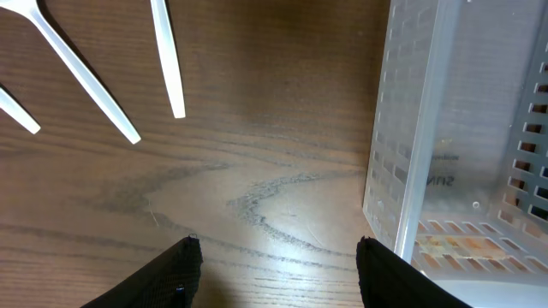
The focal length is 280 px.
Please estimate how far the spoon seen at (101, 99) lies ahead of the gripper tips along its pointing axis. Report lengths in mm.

123 millimeters

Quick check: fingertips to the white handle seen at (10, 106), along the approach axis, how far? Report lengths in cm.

12.0 centimeters

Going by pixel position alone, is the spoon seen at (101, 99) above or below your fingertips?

Above

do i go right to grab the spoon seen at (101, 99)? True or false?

False

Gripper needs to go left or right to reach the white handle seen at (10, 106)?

Left

